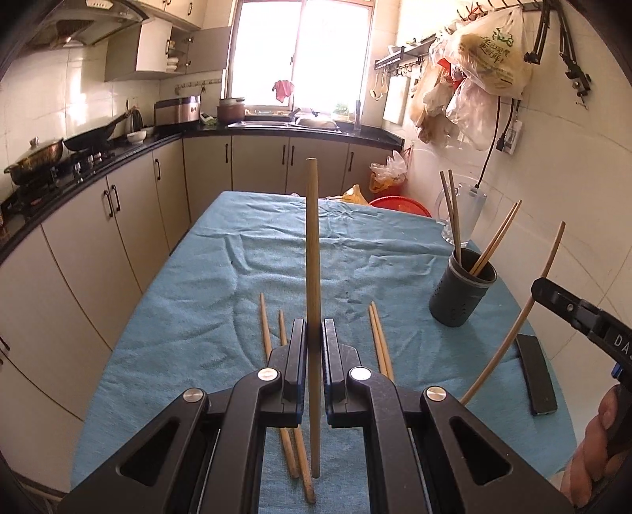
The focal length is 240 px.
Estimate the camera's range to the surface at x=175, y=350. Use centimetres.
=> about 24.2 cm
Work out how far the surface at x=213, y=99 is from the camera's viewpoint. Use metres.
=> about 1.558 m
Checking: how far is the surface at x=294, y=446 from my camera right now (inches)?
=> about 7.2 in
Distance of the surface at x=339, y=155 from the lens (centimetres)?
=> about 140.8 cm
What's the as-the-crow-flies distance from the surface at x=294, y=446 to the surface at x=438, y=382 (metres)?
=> about 0.192 m
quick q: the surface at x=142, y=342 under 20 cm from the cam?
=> no
